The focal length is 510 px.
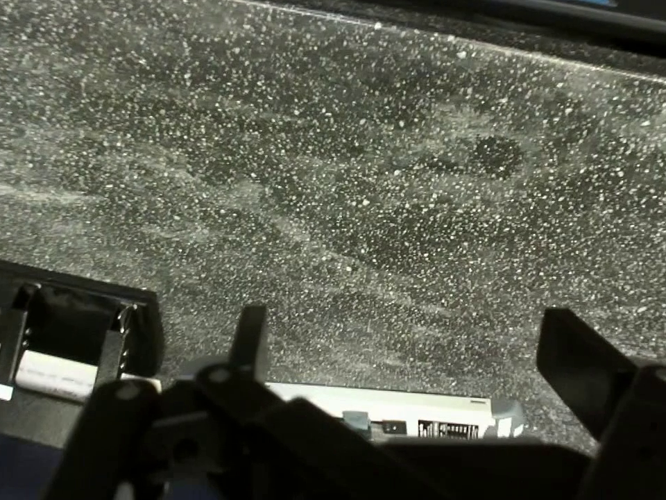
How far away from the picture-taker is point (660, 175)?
356 mm

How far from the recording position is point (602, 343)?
0.445ft

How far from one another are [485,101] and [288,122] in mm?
137

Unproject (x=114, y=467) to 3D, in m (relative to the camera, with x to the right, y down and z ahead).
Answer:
(-0.037, 0.036, 0.083)

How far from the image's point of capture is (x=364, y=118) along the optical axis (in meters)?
0.362

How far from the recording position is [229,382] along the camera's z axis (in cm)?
11.0

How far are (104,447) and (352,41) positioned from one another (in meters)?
0.299

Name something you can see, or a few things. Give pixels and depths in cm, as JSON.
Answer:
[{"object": "heavy-duty stapler", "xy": [341, 400], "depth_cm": 57.8}, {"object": "pale strip", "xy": [53, 376], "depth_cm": 55.8}, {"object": "black three-hole punch", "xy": [60, 329], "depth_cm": 55.8}, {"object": "countertop", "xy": [313, 174], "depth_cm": 40.1}]

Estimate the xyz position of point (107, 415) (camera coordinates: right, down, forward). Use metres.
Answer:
(-0.043, 0.032, 0.096)

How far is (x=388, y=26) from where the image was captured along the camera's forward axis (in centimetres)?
32.1

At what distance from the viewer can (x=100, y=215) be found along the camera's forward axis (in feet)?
1.541

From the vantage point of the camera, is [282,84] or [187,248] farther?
[187,248]

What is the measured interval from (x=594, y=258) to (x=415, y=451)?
370 mm

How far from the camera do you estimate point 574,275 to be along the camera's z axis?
1.396 ft

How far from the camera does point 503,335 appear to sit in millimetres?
487

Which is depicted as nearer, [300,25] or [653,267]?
[300,25]

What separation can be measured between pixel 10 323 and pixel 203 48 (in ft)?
1.215

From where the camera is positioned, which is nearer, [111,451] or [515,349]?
[111,451]
